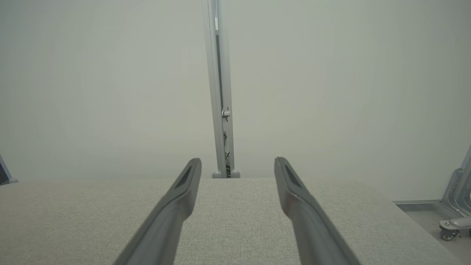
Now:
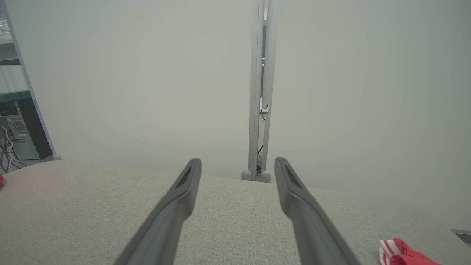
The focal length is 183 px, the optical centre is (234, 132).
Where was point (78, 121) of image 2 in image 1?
[35, 140]
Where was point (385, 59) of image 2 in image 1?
[323, 61]
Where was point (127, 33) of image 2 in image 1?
[83, 47]
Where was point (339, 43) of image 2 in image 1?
[284, 49]
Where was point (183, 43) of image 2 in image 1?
[141, 54]
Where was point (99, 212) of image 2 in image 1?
[66, 223]
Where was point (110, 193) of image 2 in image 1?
[75, 205]
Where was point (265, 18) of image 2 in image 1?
[216, 28]
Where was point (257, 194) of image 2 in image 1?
[220, 188]
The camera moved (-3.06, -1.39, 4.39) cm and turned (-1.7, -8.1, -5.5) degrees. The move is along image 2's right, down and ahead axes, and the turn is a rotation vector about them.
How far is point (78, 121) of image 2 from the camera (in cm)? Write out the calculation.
In image 1: (35, 140)
Lens distortion: too large to triangulate
Depth: about 81.2 cm
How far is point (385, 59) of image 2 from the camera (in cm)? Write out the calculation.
In image 1: (323, 61)
Lens distortion: too large to triangulate
Depth: about 52.0 cm
